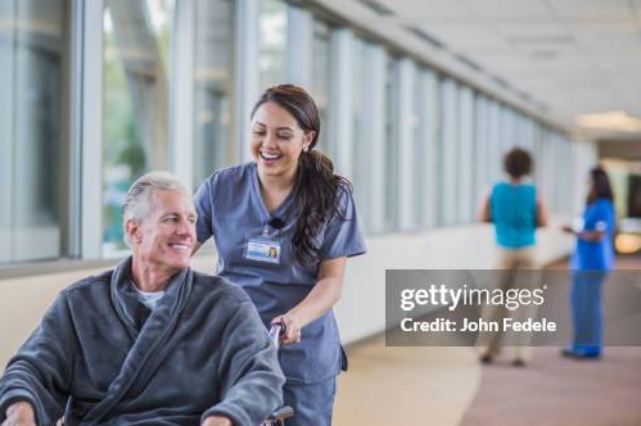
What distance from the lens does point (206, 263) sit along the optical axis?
21.5 ft

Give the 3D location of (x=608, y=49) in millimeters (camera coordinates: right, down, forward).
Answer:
(2781, -1583, 11072)

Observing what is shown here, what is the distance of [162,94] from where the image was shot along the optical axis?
6660 mm

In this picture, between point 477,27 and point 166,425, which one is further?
point 477,27

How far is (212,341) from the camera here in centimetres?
275

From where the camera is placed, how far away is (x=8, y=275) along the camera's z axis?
4527 mm

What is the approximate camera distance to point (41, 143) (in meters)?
6.43

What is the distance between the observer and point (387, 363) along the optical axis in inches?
342

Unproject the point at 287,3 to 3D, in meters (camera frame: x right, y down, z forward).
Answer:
(-0.25, -1.56, 8.51)

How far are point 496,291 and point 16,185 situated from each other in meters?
3.73

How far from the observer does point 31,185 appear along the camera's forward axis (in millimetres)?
6427

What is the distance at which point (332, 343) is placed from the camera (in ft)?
11.1

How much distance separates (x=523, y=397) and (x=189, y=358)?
15.7ft

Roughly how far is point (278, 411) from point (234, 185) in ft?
2.48

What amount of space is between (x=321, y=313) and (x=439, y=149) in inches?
436

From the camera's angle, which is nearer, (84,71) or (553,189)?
(84,71)

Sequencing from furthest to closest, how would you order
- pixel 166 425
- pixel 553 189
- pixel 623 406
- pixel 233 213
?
pixel 553 189 > pixel 623 406 > pixel 233 213 > pixel 166 425

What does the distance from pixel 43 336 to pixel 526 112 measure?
56.7ft

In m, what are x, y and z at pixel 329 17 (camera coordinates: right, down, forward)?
(0.07, -1.57, 9.20)

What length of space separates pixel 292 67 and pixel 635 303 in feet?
21.8

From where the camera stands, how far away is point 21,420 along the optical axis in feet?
8.37

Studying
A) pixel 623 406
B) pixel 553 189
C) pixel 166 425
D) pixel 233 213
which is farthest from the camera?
pixel 553 189

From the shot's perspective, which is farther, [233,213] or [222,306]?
[233,213]
